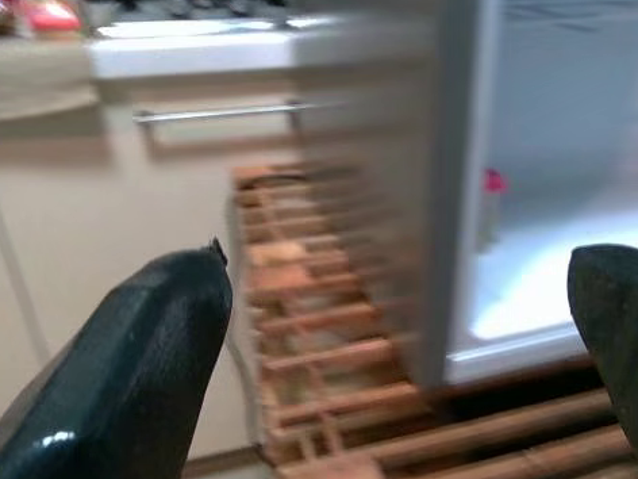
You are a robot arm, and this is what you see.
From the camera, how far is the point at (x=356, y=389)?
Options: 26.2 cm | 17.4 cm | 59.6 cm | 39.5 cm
39.5 cm
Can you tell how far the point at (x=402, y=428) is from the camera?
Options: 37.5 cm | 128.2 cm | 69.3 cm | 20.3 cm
37.5 cm
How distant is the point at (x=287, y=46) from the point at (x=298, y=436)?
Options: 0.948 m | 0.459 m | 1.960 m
0.459 m
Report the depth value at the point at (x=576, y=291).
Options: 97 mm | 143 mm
97 mm
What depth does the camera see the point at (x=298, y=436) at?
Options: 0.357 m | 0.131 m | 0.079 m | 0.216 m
0.357 m
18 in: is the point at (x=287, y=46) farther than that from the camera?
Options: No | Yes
Yes
